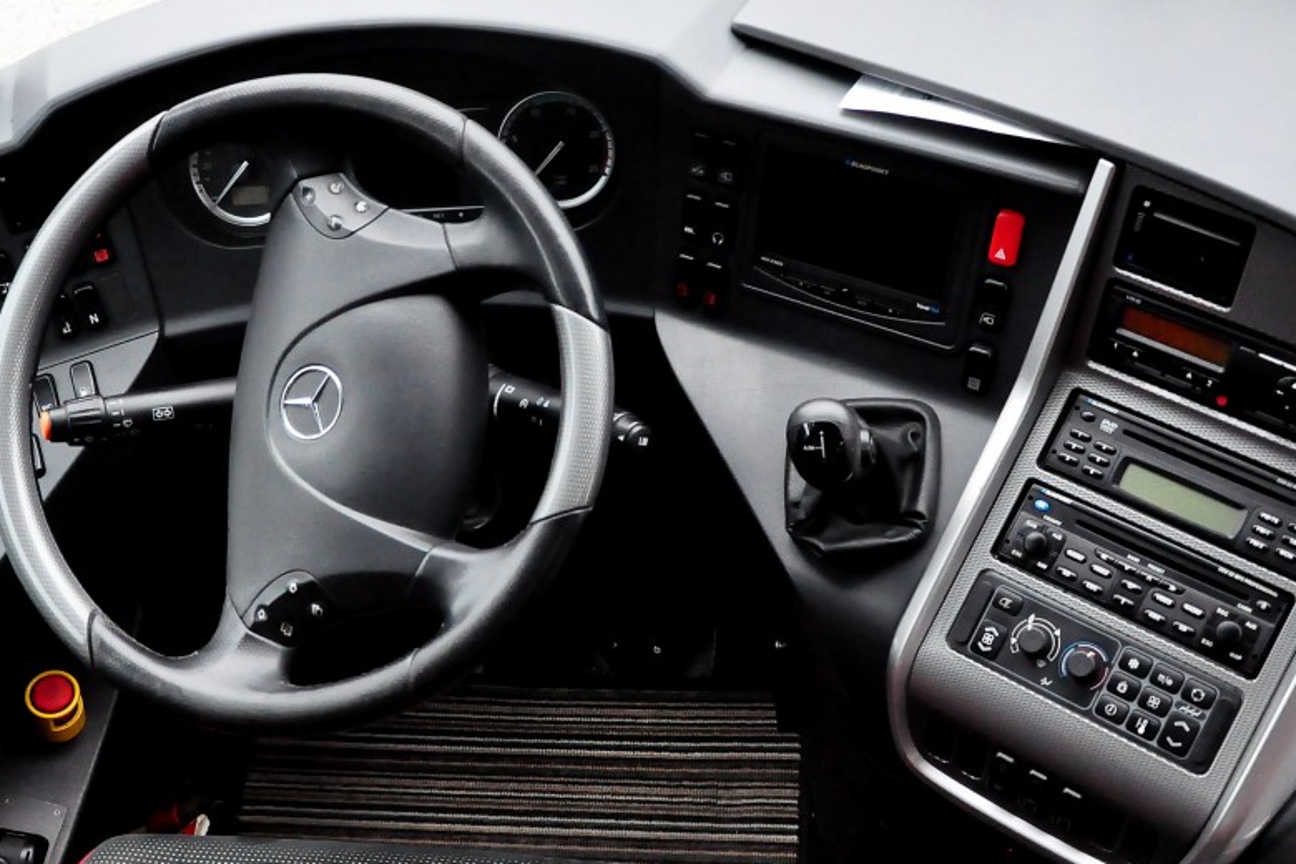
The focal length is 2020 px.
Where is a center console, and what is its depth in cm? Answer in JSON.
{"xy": [1153, 542], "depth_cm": 118.9}
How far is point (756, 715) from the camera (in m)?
1.596
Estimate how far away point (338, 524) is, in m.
1.203
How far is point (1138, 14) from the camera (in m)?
1.210
